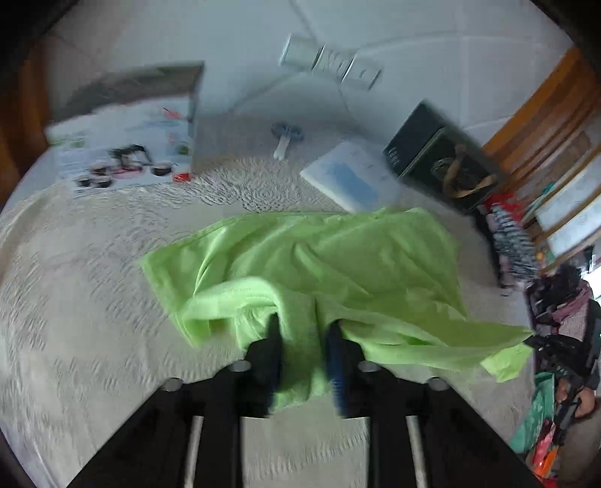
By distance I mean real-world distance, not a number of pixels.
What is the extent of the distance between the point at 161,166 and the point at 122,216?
0.276 feet

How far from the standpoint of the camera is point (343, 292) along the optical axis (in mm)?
265

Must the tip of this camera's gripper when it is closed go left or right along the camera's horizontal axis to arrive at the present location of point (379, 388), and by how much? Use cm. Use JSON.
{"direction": "right", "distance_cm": 2.6}

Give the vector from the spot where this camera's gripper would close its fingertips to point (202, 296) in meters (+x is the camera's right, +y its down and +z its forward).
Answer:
(-0.096, -0.001, 0.074)

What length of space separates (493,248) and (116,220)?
2.729ft

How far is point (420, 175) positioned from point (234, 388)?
515 millimetres

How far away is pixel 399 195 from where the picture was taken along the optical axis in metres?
0.412

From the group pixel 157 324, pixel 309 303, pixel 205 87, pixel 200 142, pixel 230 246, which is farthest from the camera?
pixel 205 87

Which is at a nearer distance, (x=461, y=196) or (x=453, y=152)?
(x=453, y=152)

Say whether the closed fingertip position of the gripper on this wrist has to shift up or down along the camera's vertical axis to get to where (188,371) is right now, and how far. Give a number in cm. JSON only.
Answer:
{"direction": "down", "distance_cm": 7.4}

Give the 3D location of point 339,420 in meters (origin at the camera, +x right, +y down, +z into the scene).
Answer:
(0.040, 0.177, 0.211)

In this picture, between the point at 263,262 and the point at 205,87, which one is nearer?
the point at 263,262

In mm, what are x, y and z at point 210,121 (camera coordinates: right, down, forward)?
(-173, -260, 349)

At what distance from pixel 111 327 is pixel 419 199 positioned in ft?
1.843

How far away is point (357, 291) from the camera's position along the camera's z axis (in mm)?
270

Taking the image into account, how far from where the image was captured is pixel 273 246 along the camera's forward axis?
0.266 m

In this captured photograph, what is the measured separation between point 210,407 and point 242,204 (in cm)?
26.9

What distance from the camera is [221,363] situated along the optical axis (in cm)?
20.5

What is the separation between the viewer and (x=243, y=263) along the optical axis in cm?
24.7

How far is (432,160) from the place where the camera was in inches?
15.45

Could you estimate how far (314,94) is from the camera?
0.492m

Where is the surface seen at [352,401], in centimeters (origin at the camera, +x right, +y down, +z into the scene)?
(1.7, 4.7, 6.7)

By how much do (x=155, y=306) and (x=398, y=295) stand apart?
29.6 centimetres

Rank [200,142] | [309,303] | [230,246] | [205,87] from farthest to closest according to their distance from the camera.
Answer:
[205,87], [200,142], [230,246], [309,303]

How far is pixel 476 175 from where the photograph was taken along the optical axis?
38.9 centimetres

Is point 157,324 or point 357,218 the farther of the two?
point 357,218

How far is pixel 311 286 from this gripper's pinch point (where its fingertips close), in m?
0.127
